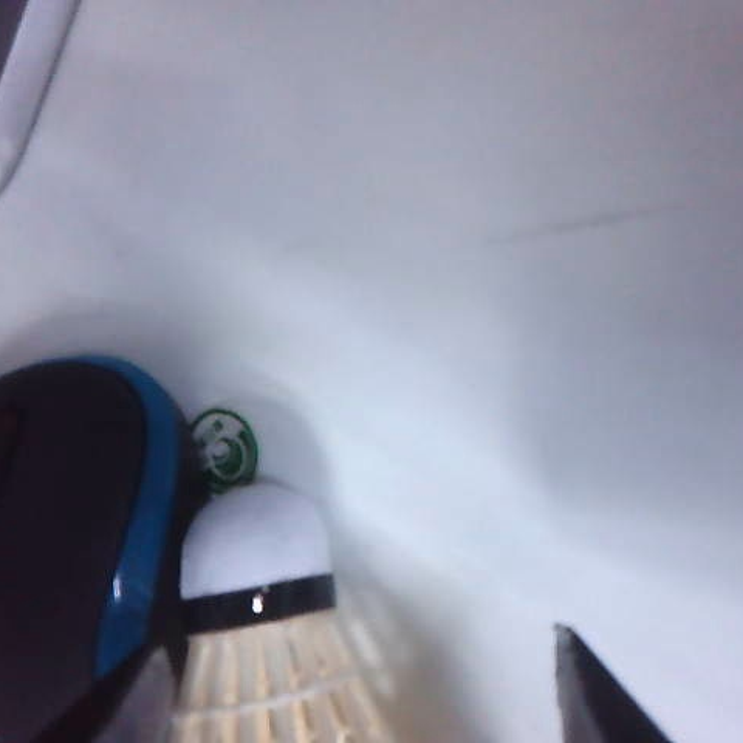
(1) Hey, if I nudge the gripper 7.2 cm forward, are the fingertips going to end up short of the blue mouse at pixel (61, 496)? True or false?
Solution: false
(2) Keeping the shuttlecock at pixel (274, 674) where it is, which way must the blue mouse at pixel (61, 496) be moved to reach it, right or left?
Solution: right
